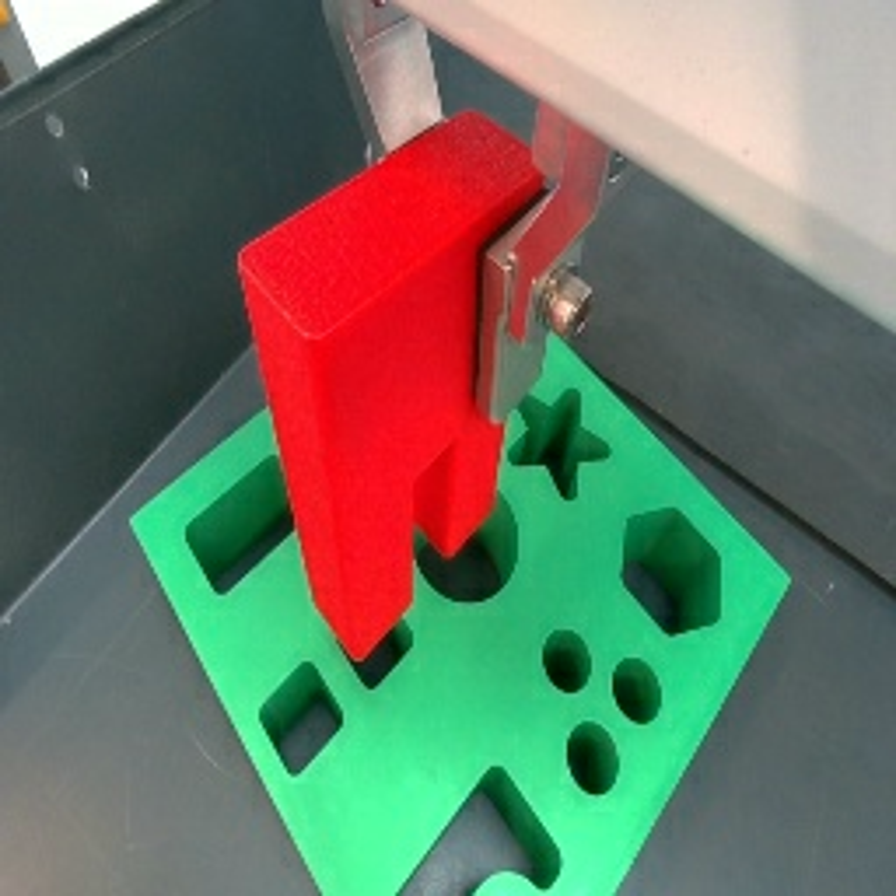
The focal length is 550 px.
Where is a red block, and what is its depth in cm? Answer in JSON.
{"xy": [362, 302], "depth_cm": 10.4}
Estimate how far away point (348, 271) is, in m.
0.107
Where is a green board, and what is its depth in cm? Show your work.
Position in the image: (572, 666)
Edges: (250, 749), (719, 505)
Span in the image = sqrt((719 - 250)^2 + (749 - 505)^2) = 529 px
Actual span ≈ 24.0 cm
Distance = focal length * actual span / span in the image = 550 * 24.0 / 529 = 25.0 cm
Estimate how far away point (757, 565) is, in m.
0.269
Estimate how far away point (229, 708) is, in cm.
22.4
